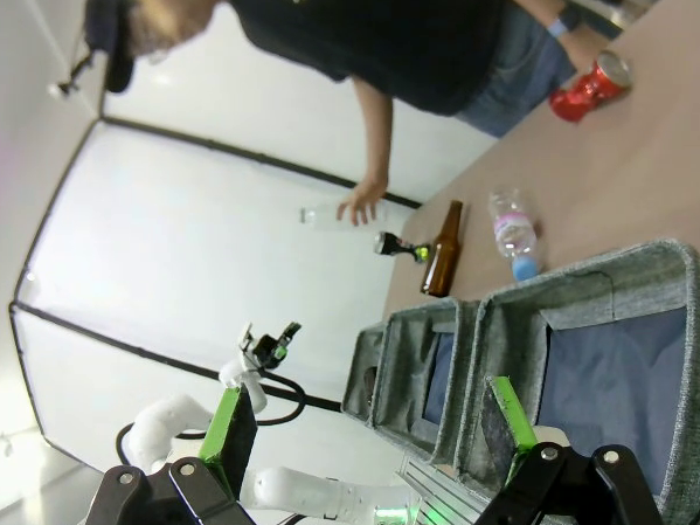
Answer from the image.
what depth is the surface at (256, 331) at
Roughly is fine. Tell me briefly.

Maybe 1.5 m.

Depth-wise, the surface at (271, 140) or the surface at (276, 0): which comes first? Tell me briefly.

I'd say the surface at (276, 0).

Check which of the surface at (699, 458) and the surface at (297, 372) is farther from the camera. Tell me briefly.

I'd go with the surface at (297, 372).

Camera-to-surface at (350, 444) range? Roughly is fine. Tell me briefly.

It's about 1.5 m away.

